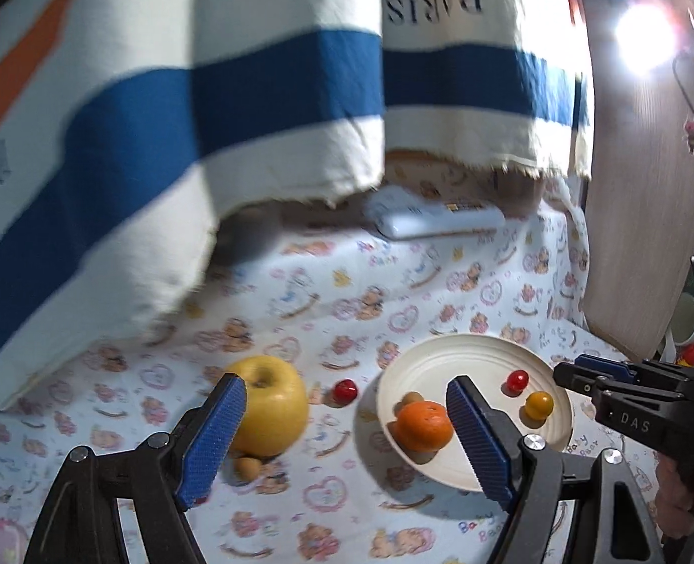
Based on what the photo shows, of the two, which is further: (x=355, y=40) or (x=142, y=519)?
(x=355, y=40)

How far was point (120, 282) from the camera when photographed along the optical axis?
0.114 metres

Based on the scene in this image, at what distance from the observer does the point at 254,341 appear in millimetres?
271

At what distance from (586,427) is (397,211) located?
0.301 m

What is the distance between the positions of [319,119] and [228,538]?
303 mm

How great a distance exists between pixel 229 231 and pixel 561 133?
0.326 meters

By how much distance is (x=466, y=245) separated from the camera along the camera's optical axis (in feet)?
1.030

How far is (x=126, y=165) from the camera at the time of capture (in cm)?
10.0

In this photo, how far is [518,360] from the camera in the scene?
303 millimetres

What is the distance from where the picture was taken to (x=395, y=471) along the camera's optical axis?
0.220 metres

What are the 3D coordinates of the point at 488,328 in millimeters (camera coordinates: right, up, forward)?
(188, -60, 373)

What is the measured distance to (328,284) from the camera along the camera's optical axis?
273 mm

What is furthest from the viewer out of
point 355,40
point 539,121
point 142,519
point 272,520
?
point 539,121

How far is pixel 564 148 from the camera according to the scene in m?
0.235

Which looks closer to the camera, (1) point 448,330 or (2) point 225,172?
(2) point 225,172

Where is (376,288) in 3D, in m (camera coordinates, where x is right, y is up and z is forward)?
(0.028, -0.006, 0.294)

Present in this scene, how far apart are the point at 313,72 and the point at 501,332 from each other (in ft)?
1.220

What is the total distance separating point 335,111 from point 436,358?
0.265 m

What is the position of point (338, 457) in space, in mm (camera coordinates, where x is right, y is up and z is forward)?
(-7, -152, 236)

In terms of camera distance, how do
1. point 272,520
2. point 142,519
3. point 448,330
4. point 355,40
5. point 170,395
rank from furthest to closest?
point 448,330 > point 170,395 > point 272,520 > point 355,40 > point 142,519

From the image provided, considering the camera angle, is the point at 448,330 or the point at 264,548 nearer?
the point at 264,548

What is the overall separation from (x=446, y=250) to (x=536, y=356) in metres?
0.157

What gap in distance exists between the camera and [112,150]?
0.094 m
